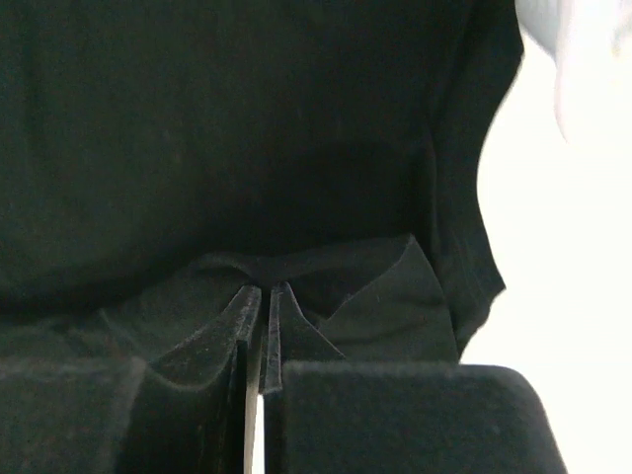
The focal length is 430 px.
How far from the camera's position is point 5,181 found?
0.217 meters

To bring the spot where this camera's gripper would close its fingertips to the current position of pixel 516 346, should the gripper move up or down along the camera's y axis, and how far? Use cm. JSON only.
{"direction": "down", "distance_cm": 6.4}

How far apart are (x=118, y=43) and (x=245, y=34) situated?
6.0 centimetres

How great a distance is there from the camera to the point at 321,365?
34mm

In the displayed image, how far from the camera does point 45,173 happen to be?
218 millimetres

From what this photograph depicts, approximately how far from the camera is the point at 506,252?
0.286 m

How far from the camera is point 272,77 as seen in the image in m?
0.212

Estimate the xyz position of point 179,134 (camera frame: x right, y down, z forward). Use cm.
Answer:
(-7.2, -5.3, 21.9)

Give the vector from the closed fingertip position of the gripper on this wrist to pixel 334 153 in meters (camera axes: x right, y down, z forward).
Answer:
(0.027, -0.064, 0.089)

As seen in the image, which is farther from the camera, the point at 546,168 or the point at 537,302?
the point at 537,302

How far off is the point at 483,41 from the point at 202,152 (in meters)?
0.153

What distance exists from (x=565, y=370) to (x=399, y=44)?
0.953 feet

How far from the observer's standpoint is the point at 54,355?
10.37 inches

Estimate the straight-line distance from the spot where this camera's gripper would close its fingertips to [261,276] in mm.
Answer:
111

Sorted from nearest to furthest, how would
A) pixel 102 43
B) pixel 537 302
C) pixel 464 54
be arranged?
1. pixel 102 43
2. pixel 464 54
3. pixel 537 302

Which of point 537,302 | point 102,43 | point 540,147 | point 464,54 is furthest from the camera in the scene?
point 537,302

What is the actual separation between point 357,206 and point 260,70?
0.309 feet

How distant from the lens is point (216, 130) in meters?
0.221

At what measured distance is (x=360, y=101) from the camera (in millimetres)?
224

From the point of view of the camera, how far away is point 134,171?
22.4 cm

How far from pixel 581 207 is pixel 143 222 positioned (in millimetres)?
266

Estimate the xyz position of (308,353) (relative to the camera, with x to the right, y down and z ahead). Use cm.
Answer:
(-0.2, 2.2, 8.3)

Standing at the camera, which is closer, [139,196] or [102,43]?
[102,43]

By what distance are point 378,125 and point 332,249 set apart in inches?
3.06

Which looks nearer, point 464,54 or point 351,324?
point 464,54

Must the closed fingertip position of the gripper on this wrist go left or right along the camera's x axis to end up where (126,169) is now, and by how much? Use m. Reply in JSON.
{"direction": "left", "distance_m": 0.085}

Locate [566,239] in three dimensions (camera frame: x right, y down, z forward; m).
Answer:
(0.160, 0.002, 0.287)
